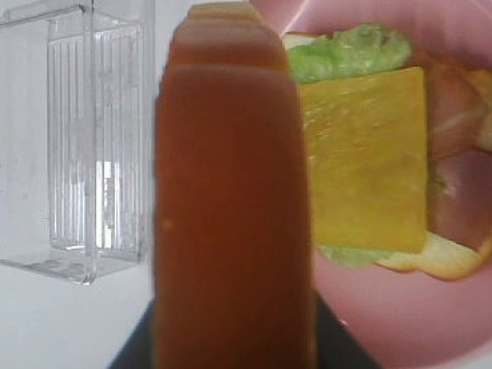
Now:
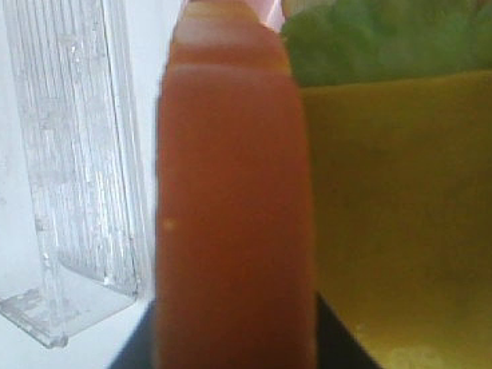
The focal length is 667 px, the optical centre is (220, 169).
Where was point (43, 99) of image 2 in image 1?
[74, 119]
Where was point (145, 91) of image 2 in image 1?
hidden
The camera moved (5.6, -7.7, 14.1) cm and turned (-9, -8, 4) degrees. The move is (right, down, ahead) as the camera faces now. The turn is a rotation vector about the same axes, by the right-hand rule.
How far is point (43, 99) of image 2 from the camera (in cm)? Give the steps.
In image 1: (74, 119)
Lens distortion: small
Without the rotation = (74, 119) rotated by (9, 8, -4) degrees = (160, 21)
Parallax in x = 160 - 43 = 117 px
Pixels from centre = 160 - 220 = -60 px
Depth = (focal length · move right - pixels from centre · move ahead) / parallax = (667 · 5.6 - (-60) · 14.1) / 117 = (3735.2 - (-846)) / 117 = 4581.2 / 117 = 39.2 cm
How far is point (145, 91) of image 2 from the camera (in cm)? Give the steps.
In image 1: hidden, so can't triangulate
Depth ≈ 31.3 cm
